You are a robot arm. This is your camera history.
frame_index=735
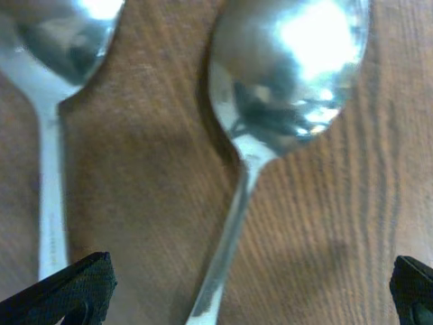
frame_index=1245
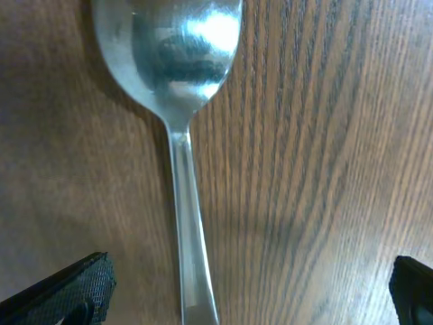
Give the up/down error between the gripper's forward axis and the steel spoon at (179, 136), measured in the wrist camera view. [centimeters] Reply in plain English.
In the end effector frame, the vertical misalignment between the approach axis and the steel spoon at (179, 136) is 3.5 cm up.
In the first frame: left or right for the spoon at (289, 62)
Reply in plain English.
Relative to the gripper, the spoon at (289, 62) is on the right.
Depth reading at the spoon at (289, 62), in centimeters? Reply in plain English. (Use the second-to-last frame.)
The image puts the spoon at (289, 62) at a depth of 8.6 cm.
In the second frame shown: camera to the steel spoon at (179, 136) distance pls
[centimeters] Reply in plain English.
The distance between the lens and the steel spoon at (179, 136) is 10.7 cm.
